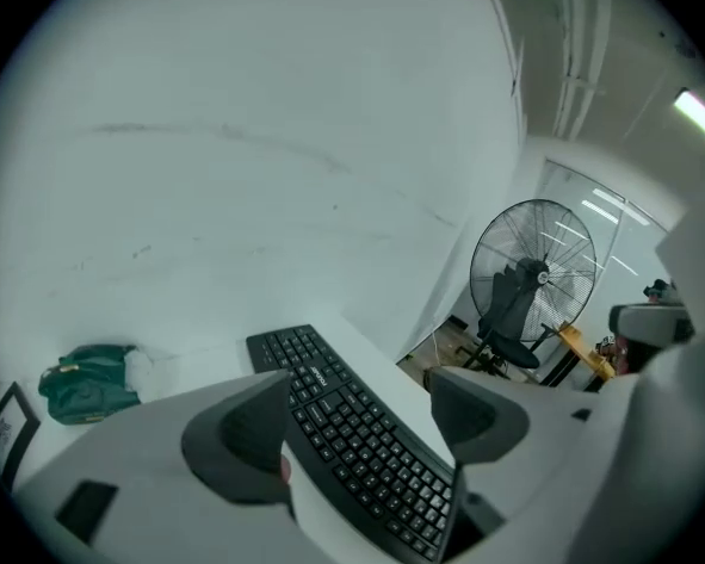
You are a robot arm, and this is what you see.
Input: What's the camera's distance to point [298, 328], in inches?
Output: 14.0 in
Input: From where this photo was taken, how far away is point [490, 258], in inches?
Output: 33.0 in
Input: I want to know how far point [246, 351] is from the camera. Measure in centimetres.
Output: 29.4 cm
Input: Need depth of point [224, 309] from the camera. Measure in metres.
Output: 0.253 m
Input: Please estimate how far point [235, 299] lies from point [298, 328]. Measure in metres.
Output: 0.140 m
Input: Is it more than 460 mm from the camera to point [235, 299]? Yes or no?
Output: no
